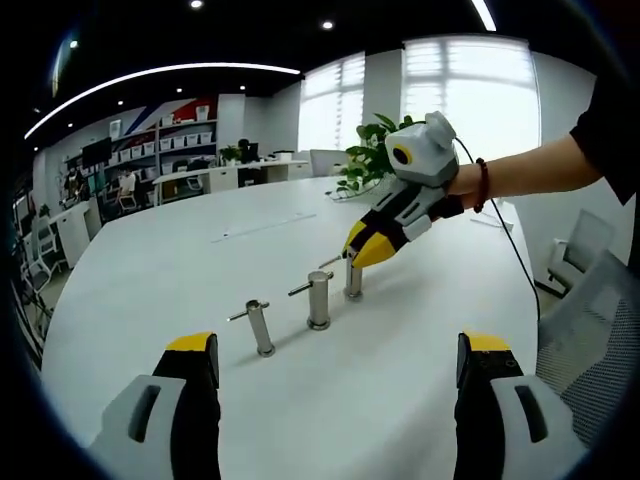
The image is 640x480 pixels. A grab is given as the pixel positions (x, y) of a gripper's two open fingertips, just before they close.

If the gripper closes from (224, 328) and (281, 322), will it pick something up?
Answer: Yes

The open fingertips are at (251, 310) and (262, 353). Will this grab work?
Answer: Yes

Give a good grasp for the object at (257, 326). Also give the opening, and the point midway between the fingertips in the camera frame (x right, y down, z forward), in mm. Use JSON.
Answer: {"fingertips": [[225, 327], [281, 333]], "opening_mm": 54, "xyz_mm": [-73, 78, 170]}

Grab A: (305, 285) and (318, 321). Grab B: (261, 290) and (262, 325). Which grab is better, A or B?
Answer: A

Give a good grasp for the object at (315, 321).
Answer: [[278, 308], [344, 300]]

